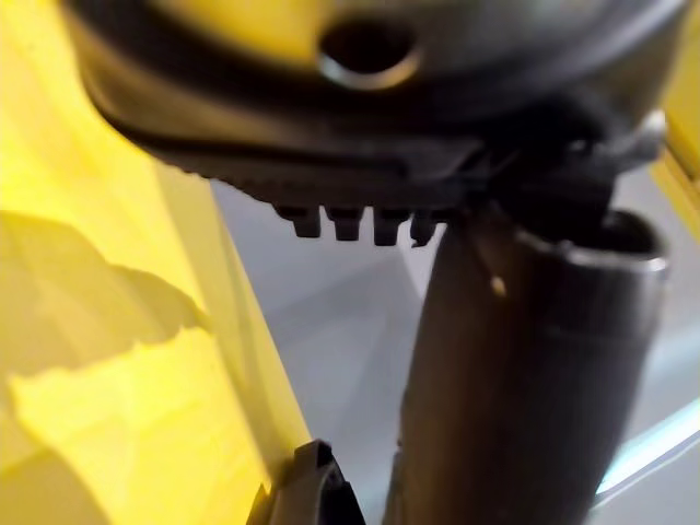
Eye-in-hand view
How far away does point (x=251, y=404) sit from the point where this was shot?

247 mm

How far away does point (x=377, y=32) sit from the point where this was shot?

39 mm

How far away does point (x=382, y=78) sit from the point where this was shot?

41 mm

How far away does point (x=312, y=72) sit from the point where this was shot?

41 mm

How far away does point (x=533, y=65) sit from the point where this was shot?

39 mm

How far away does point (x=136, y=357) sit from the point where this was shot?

154 mm

